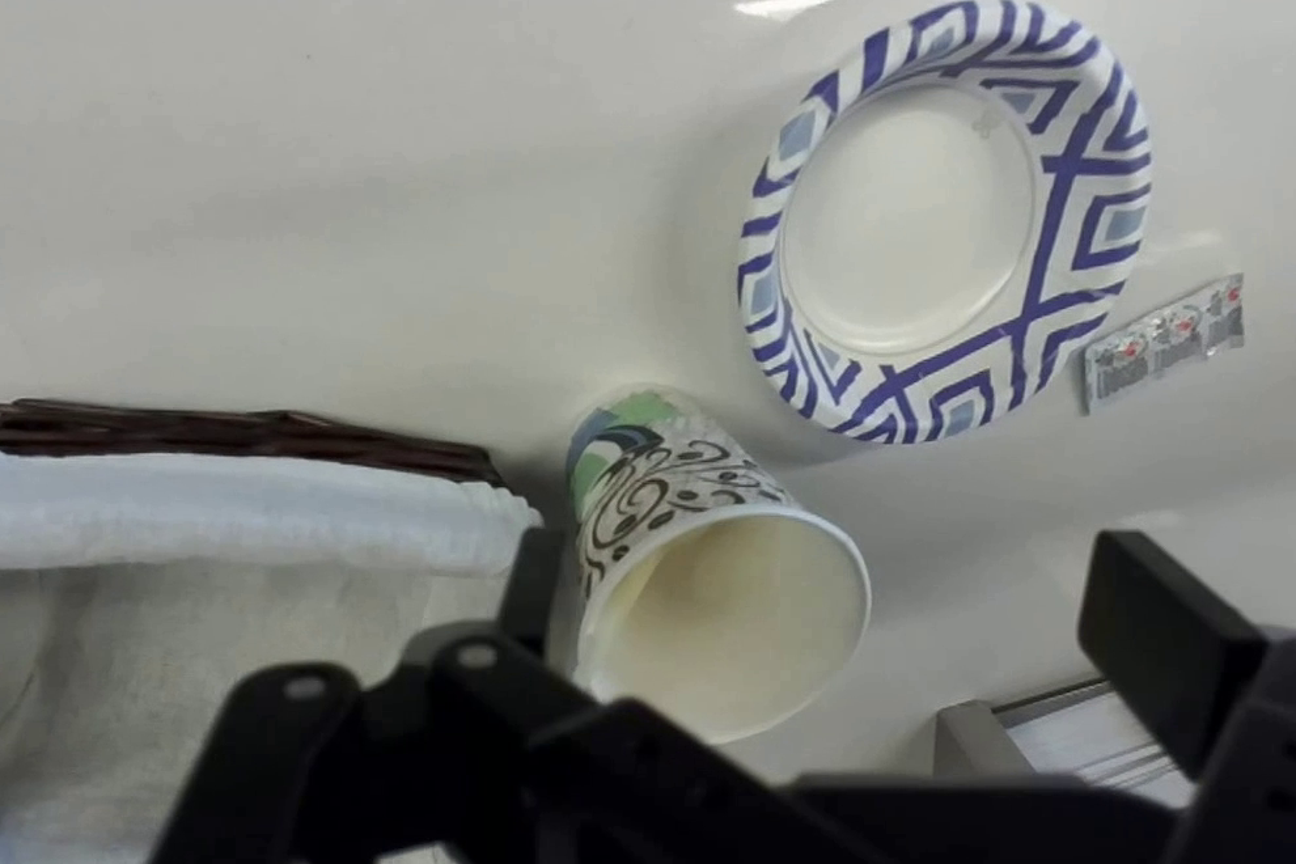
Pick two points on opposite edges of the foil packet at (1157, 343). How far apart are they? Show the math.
Actual size ≈ 7.4 cm
Edges: (1082, 378), (1241, 306)
Size in pixels = √((1241 - 1082)² + (378 - 306)²) = 175 px
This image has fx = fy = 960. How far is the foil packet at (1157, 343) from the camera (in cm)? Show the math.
Distance from the camera = focal length · actual size / size in pixels = 960 · 7.4 / 175 = 40.6 cm
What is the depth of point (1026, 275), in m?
0.36
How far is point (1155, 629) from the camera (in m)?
0.14
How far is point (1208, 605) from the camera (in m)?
0.13
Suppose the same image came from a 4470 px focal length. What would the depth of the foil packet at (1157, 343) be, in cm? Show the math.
Distance from the camera = focal length · actual size / size in pixels = 4470 · 7.4 / 175 = 189.0 cm
